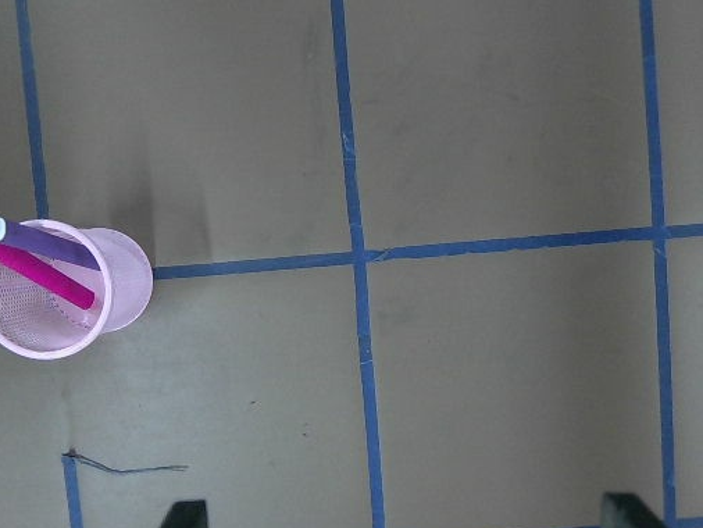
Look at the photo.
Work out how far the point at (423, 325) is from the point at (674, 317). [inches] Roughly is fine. 8
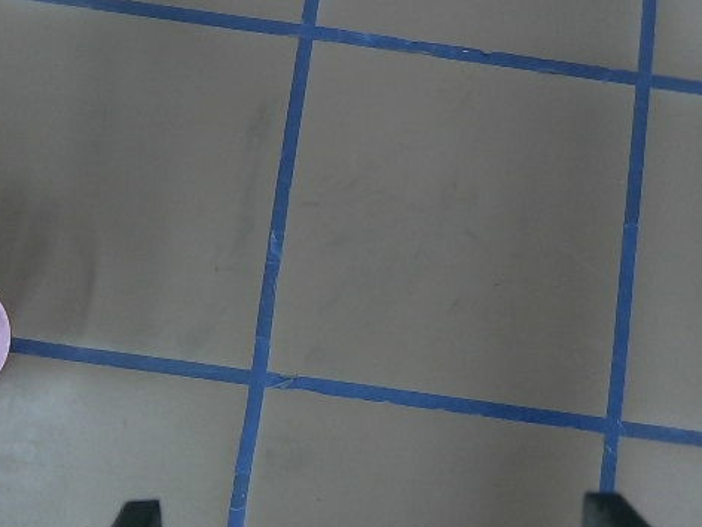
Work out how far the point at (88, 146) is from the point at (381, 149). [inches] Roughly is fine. 8
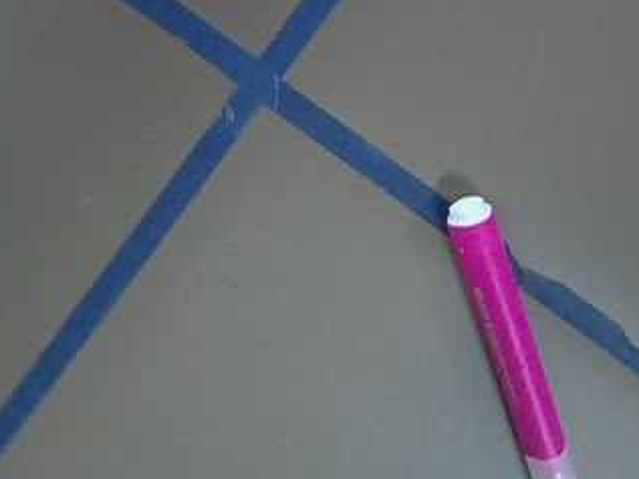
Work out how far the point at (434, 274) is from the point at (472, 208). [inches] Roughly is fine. 1
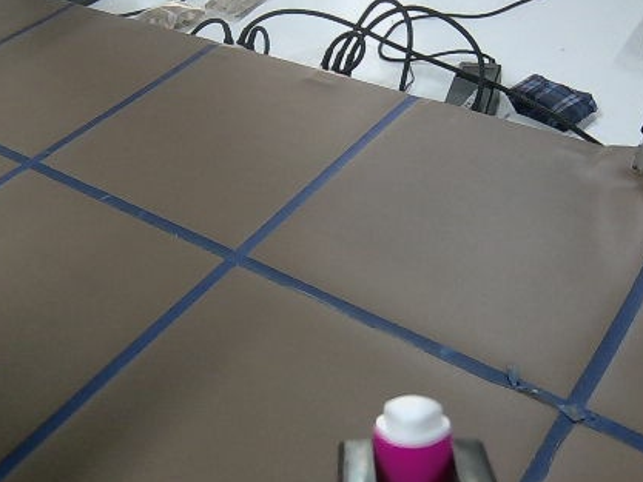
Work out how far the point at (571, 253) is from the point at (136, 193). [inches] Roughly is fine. 13
